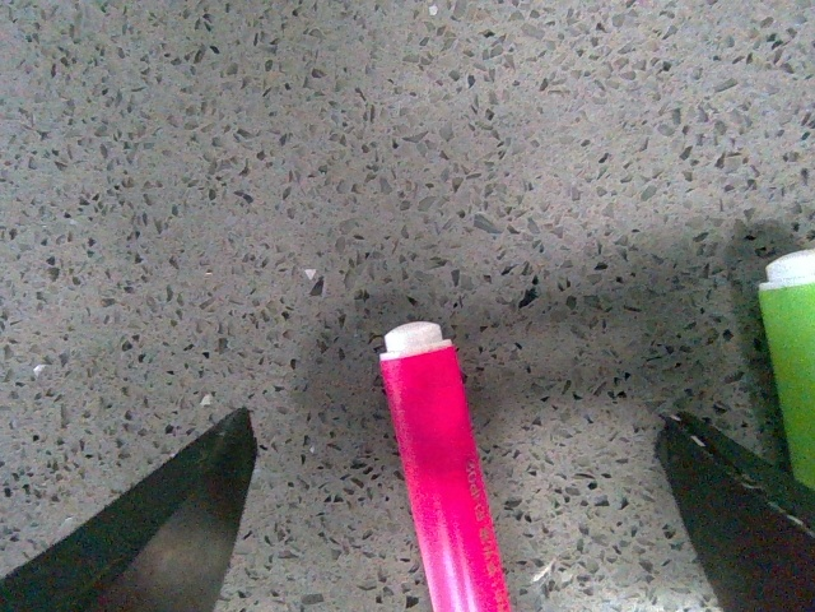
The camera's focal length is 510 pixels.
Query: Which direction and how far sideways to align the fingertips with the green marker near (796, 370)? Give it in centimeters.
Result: 6.4 cm to the right
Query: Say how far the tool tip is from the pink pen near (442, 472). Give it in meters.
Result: 0.010 m
